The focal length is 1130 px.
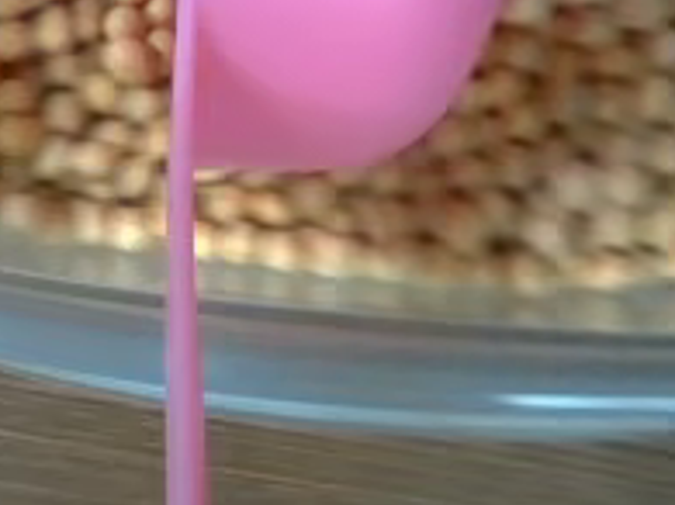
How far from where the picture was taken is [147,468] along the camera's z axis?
196 millimetres

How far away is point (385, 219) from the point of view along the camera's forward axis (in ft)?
0.523

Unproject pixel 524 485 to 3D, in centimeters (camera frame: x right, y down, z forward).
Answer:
(3.3, 4.2, 20.2)

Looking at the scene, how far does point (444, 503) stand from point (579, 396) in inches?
3.02

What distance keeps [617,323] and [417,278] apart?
2.7 cm

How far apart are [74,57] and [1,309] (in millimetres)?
53

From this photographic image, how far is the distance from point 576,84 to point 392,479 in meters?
0.076

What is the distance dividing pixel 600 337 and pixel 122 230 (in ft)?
0.212

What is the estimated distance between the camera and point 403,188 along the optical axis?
0.531ft

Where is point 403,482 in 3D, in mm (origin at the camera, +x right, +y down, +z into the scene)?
(11, 41, 200)

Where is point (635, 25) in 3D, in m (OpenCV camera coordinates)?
(0.041, -0.032, 0.167)

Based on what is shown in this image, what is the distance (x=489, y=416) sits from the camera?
131 millimetres

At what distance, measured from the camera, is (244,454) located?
197 mm

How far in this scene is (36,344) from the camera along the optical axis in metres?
0.122

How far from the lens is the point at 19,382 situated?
19.3 centimetres

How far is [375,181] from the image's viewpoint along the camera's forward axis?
0.161m

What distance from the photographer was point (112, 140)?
0.160 metres
